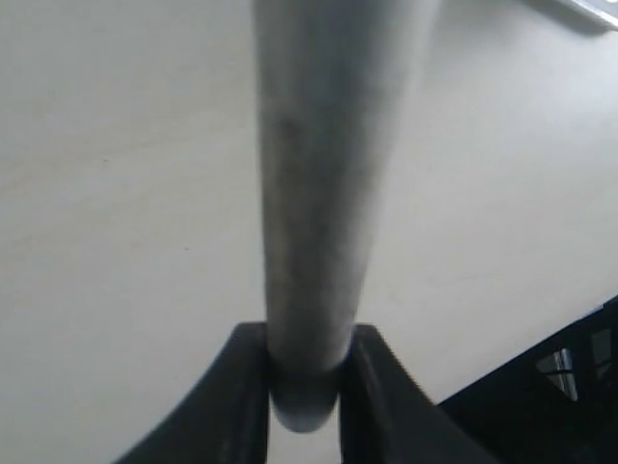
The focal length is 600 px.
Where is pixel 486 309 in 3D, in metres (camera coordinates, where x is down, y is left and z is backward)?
(0.045, -0.104, -0.359)

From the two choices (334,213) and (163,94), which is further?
(163,94)

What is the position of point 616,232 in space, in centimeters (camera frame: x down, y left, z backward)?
(0.0, -19.8, -39.5)

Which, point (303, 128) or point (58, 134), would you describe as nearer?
point (303, 128)

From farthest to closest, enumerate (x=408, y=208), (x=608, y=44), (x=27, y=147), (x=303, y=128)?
(x=608, y=44) > (x=408, y=208) > (x=27, y=147) > (x=303, y=128)

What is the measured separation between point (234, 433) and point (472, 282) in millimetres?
291

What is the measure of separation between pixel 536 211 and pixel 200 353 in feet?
0.700

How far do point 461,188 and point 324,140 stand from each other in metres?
0.290

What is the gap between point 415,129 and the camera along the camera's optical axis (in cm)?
32.1

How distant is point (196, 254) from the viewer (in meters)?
0.281

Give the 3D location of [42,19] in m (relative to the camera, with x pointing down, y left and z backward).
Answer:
(-0.085, 0.107, -0.241)

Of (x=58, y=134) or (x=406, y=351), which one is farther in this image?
(x=406, y=351)

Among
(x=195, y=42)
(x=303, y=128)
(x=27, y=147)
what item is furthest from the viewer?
(x=195, y=42)

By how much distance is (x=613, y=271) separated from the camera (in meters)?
0.400

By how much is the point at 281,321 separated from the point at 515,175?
29.3 centimetres

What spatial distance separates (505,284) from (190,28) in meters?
0.229

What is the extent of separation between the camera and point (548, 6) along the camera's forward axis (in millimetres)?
346

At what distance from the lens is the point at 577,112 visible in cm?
36.6

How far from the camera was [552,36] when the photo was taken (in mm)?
350

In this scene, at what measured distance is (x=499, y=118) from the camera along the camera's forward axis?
0.342 meters

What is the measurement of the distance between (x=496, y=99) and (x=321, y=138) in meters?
0.305

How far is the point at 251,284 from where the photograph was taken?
294 millimetres

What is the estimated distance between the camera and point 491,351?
0.365 meters
